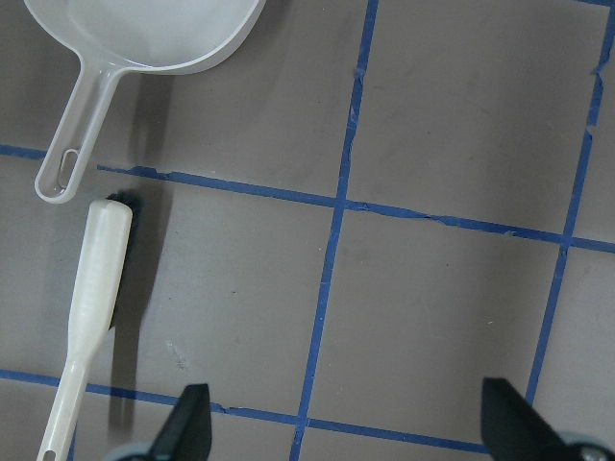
I'd like the distance from the camera to the point at <175, 230>.
A. 0.464 metres
B. 0.272 metres

A

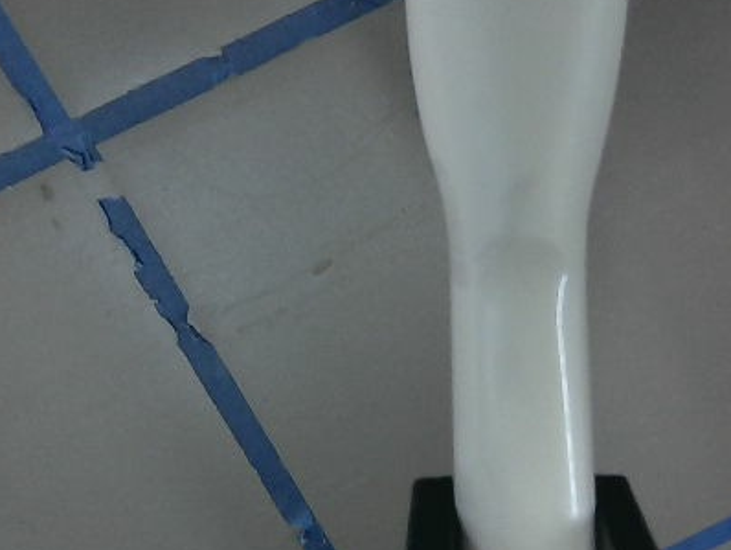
I'd like the distance from the camera to the point at <168, 344>.
A. 0.298 metres
B. 0.468 metres
C. 0.189 metres

A

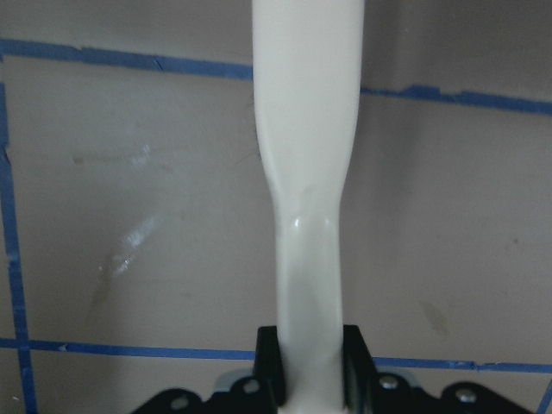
I'd like the distance from the camera to the point at <398, 181>.
A. 0.172 metres
B. 0.303 metres
C. 0.534 metres
D. 0.098 metres

B

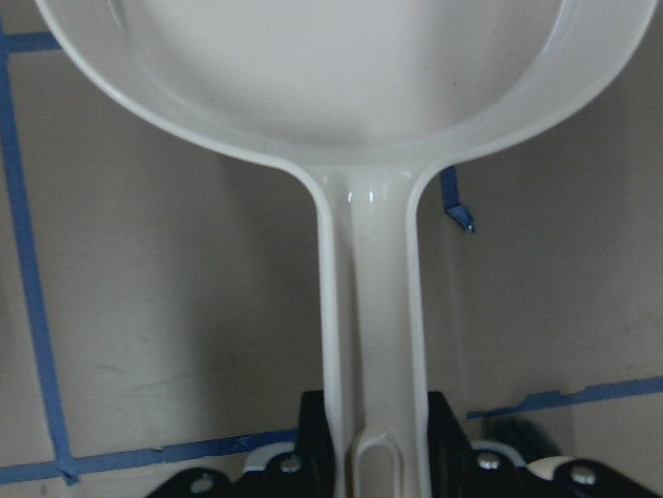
I'd like the distance from the camera to the point at <597, 145>.
A. 0.292 metres
B. 0.549 metres

A

